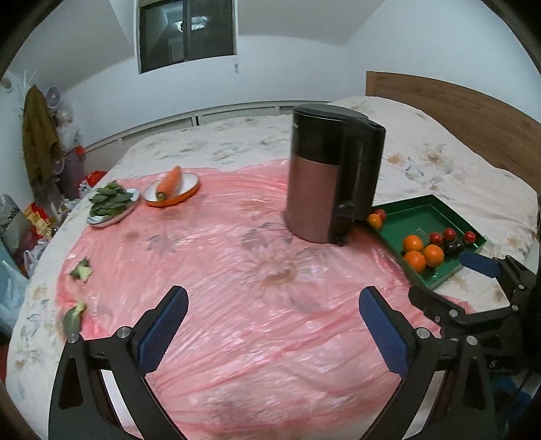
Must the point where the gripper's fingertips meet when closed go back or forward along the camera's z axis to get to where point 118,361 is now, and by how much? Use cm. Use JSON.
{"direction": "back", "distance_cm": 8.5}

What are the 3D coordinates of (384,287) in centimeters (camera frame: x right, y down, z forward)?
(16.9, 8.9, 26.9)

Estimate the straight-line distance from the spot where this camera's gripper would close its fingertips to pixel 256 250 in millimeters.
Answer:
224

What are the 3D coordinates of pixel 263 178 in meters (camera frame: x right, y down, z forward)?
(-0.021, -0.132, 0.547)

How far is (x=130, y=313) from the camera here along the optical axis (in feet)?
0.826

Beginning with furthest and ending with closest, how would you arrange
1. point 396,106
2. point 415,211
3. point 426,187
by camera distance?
point 396,106 → point 426,187 → point 415,211

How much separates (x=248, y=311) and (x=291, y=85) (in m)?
2.125

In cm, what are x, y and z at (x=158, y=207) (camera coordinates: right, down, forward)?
(-29.8, -5.5, 48.6)

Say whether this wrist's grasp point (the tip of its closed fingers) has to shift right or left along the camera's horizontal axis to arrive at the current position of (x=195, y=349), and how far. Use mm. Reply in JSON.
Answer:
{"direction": "left", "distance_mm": 94}

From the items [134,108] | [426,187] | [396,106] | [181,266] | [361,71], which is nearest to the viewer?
[181,266]

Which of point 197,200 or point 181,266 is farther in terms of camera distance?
point 197,200

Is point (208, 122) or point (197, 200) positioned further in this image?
point (208, 122)

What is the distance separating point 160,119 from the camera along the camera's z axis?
5.181 ft

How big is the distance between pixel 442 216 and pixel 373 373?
477 millimetres

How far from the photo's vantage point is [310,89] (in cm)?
177.3

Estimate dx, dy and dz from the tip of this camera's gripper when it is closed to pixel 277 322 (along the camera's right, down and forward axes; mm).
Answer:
(8, 82, 111)

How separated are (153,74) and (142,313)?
2044mm

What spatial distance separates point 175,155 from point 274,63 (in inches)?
59.97

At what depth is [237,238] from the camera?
1.244 feet

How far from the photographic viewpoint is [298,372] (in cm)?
18.3

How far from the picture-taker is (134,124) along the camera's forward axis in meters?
1.495

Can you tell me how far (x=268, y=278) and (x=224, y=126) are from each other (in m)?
1.195

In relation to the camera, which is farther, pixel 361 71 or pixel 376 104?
pixel 361 71

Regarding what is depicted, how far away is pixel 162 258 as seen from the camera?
34.2 centimetres

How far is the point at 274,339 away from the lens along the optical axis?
0.719ft

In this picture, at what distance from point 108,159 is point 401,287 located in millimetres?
2432

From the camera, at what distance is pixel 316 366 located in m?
0.187
